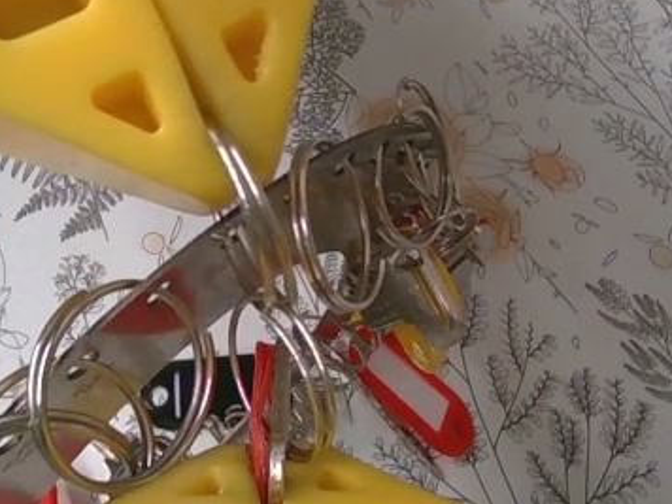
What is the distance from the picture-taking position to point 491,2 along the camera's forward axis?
1.054 ft

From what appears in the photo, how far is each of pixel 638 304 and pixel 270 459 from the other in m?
0.210

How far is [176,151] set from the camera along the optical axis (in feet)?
0.215

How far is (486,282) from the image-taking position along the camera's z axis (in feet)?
0.856

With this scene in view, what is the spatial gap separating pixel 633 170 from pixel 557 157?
0.028 meters

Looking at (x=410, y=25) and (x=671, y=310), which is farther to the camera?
(x=410, y=25)

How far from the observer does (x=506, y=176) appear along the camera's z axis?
281 millimetres

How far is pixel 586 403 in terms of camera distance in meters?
0.245

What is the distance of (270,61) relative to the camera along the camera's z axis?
0.070 metres

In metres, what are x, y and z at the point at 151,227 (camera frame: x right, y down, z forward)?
(-0.065, -0.009, 0.257)

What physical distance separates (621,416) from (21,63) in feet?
0.751

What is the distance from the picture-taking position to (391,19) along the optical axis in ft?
1.023

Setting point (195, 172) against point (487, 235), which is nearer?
point (195, 172)

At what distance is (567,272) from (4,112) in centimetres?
23.4

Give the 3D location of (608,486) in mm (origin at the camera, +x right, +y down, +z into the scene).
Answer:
(81, 70, 234)

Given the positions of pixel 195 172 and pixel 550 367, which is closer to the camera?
pixel 195 172

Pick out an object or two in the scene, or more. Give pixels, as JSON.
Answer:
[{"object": "keys", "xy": [414, 393]}]

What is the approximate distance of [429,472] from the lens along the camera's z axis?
0.757 ft
